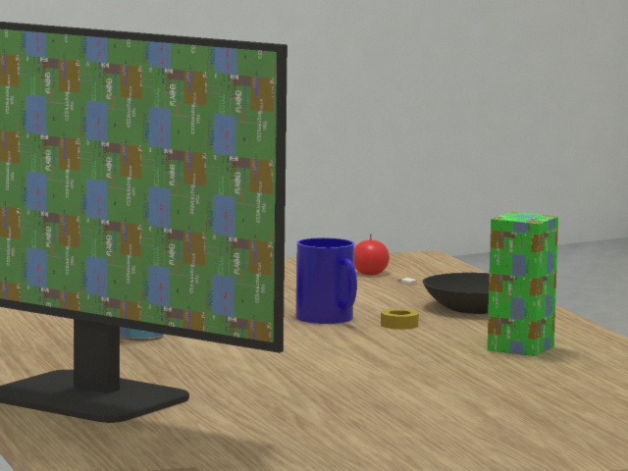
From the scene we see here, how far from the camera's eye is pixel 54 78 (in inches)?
120.80

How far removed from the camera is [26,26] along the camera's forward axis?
10.117 feet

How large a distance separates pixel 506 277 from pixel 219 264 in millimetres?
578

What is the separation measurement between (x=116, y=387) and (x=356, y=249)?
2.972 ft

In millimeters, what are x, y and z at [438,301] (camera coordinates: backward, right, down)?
(-3691, 187, 100)

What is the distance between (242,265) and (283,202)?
3.86 inches

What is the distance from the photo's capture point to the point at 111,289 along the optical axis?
3063 mm

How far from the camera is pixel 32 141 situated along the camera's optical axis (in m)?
3.10

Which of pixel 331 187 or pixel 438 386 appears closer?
pixel 438 386

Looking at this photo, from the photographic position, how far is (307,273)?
11.756 ft

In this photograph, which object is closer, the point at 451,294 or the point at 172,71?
the point at 172,71

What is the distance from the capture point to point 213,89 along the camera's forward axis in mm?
2933

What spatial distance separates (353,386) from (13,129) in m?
0.55

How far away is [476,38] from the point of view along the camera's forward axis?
7.43 meters

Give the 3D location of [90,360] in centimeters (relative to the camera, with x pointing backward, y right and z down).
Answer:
(-311.1, -28.3, 15.8)

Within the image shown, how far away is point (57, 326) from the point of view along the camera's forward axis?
139.48 inches

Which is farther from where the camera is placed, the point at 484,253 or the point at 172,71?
the point at 484,253
